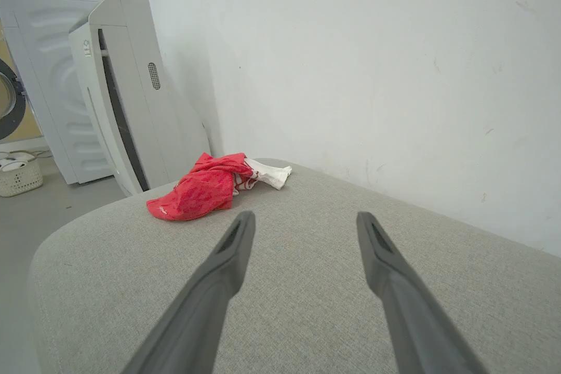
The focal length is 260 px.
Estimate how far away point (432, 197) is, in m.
0.58
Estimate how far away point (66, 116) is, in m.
1.27
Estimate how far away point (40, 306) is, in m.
0.27
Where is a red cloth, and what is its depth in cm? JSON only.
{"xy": [201, 194], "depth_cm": 38.8}
